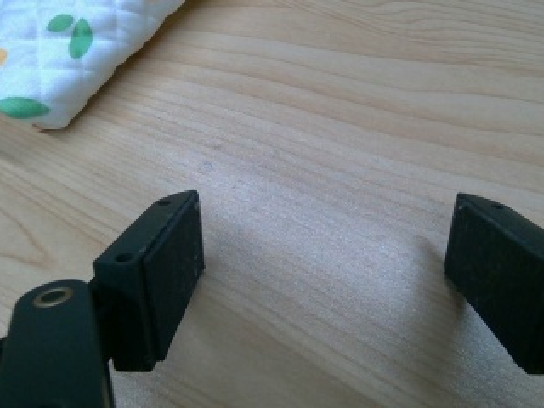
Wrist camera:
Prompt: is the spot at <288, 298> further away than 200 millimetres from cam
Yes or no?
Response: No

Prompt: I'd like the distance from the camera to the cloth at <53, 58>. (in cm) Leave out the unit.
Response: 11.9

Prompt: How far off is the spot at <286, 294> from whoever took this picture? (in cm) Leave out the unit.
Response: 10.1

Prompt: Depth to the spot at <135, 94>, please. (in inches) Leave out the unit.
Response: 5.4

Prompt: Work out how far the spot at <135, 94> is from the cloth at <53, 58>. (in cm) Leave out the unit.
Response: 2.7

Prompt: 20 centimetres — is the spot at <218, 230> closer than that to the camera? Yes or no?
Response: Yes

